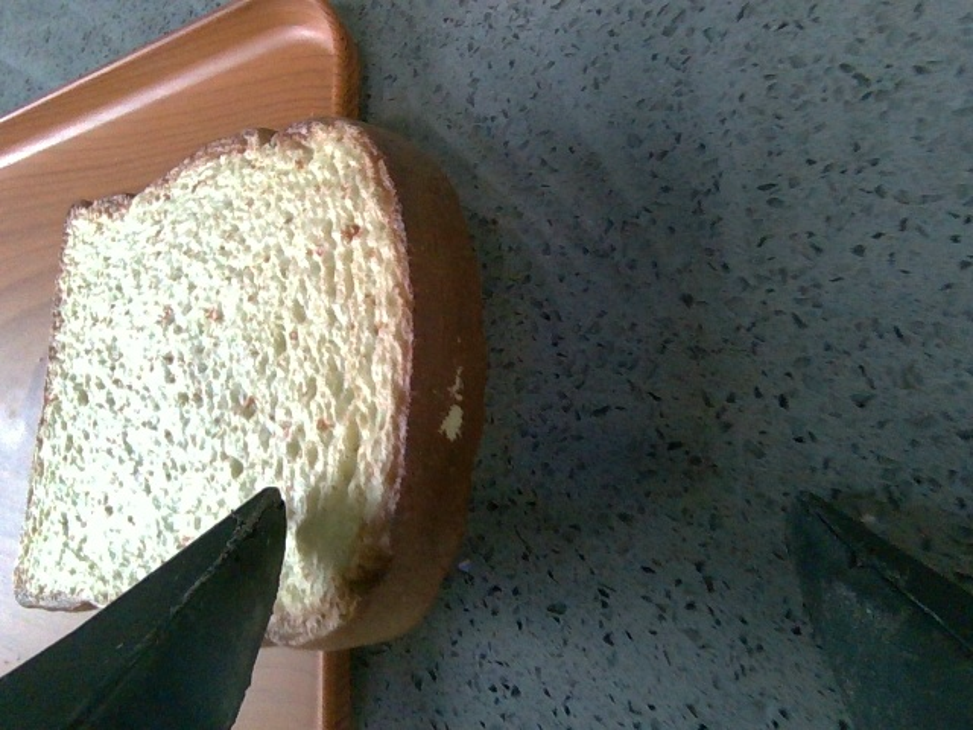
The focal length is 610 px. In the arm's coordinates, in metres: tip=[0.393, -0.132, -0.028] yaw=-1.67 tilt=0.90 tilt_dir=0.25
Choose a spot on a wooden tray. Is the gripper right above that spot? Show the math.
Wooden tray: at (271, 64)
Where the gripper would land: (572, 518)
Gap right in the picture ≈ -0.083 m
Gap up in the picture ≈ 0.130 m
Picture right, in the arm's axes = (cos(yaw), sin(yaw)) = (cos(-1.67), sin(-1.67)) = (-0.099, -0.995)
Picture up, in the arm's axes = (-sin(yaw), cos(yaw)) = (0.995, -0.099)
Move = gap right × picture right + gap up × picture up = -0.083 × (-0.099, -0.995) + 0.130 × (0.995, -0.099) = (0.138, 0.070) m
Goal = tip + move = (0.393, -0.132) + (0.138, 0.070) = (0.531, -0.062) m
Length of the move = √(0.138² + 0.070²) = 0.155 m
Lined up (within 0.02 m)? 0.155 ≥ 0.02, so no
